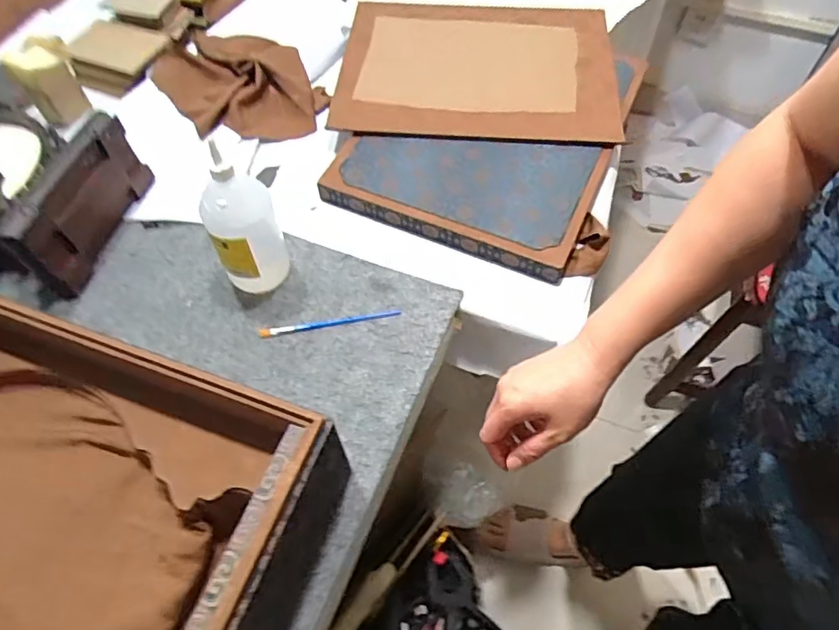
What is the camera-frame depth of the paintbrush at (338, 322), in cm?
68.0
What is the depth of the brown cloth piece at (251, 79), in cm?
95.5
